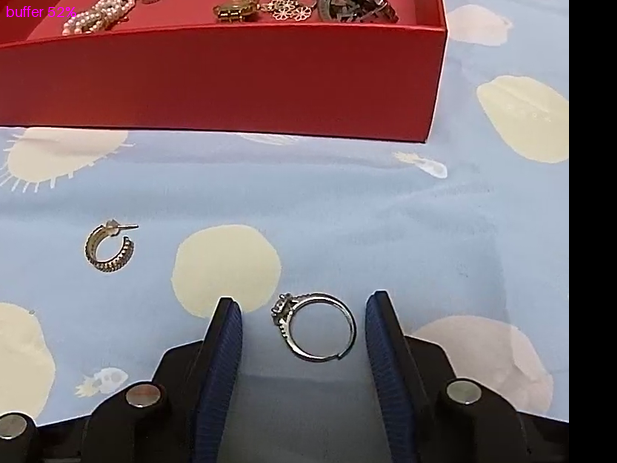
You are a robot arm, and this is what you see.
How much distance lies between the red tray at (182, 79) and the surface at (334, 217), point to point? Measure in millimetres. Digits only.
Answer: 70
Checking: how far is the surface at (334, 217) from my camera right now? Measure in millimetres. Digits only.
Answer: 146
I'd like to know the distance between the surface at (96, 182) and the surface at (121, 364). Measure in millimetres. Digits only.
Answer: 73
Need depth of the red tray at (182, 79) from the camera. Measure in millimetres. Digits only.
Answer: 149
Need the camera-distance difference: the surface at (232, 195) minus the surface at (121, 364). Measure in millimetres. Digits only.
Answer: 27
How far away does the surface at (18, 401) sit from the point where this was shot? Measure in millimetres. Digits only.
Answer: 122
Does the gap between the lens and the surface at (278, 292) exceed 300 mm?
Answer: No.
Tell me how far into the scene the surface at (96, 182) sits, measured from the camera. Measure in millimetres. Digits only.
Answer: 164
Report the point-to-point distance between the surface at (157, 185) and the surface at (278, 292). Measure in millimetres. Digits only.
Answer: 62
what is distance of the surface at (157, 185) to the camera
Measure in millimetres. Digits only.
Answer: 160
